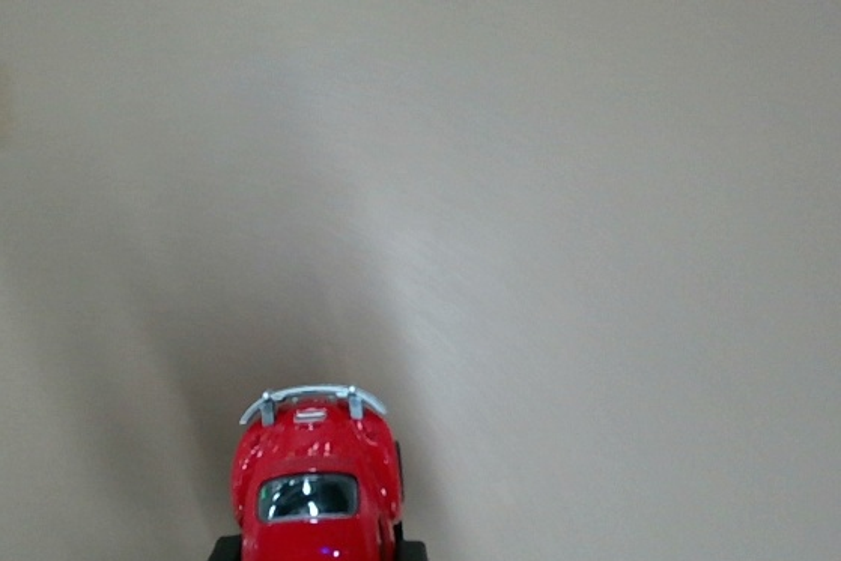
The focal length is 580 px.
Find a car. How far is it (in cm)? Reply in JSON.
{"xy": [318, 477], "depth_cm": 13.7}
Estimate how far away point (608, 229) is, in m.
0.207
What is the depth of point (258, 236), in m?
0.202
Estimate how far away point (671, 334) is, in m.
0.211
